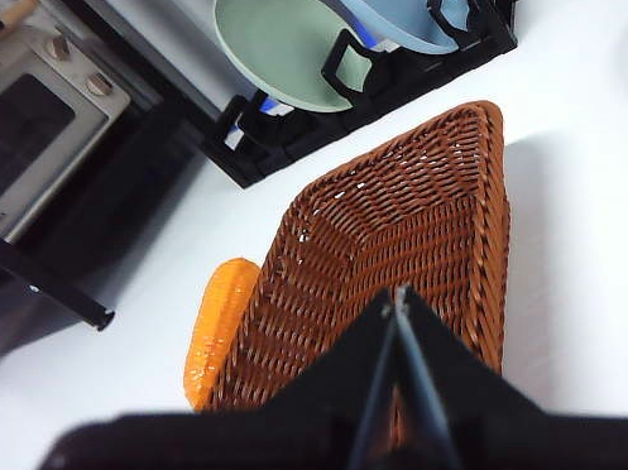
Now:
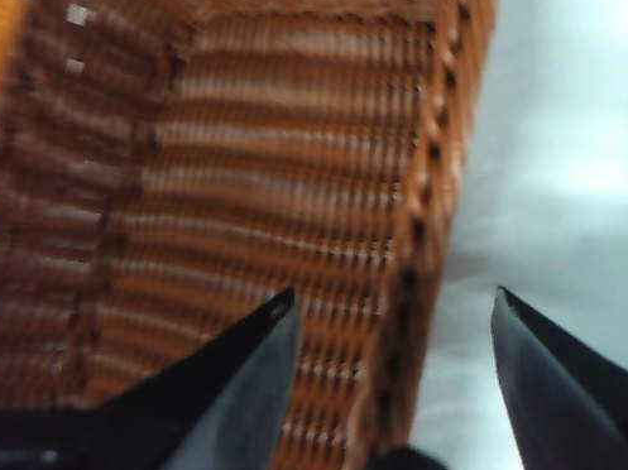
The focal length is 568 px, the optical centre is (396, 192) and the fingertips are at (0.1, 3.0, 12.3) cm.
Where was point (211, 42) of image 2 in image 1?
[368, 246]
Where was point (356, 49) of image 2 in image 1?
[448, 217]
